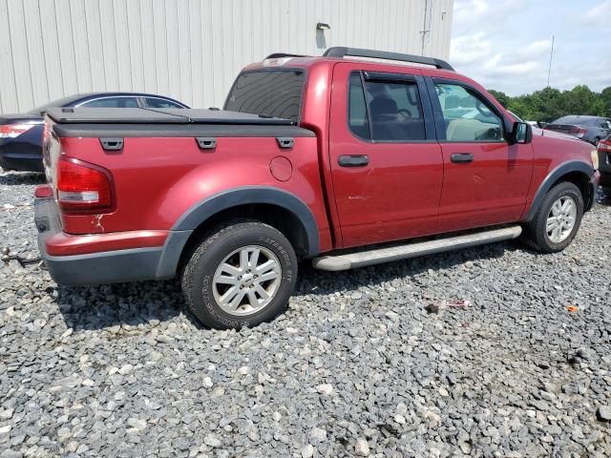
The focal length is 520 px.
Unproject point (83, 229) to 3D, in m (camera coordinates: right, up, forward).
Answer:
(-1.26, 0.00, 2.95)

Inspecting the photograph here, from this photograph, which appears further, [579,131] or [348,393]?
[579,131]

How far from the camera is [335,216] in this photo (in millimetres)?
3764

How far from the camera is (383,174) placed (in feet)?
12.7

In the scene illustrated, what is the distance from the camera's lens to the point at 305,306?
13.0 feet

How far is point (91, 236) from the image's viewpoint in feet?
9.72

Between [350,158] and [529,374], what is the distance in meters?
1.82

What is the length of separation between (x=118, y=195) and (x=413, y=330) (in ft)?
7.07

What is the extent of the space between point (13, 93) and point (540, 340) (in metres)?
10.2

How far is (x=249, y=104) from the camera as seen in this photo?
452cm

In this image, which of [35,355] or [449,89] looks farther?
[449,89]

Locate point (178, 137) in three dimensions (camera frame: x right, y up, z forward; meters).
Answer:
(-0.75, 0.54, 3.07)

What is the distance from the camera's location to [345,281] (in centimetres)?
448

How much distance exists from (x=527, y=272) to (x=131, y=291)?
354cm

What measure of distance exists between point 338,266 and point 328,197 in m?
0.52

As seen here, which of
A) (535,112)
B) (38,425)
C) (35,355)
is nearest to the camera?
(38,425)

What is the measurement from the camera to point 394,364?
3207 millimetres

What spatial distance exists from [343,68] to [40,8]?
8.48 meters

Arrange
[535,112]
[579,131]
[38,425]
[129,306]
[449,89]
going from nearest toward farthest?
[38,425], [129,306], [449,89], [579,131], [535,112]

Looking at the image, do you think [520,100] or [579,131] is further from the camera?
[520,100]

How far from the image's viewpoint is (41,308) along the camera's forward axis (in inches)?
142

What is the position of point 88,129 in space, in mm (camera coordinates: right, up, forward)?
(-1202, 552, 2873)

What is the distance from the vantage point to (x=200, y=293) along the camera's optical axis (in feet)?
10.9
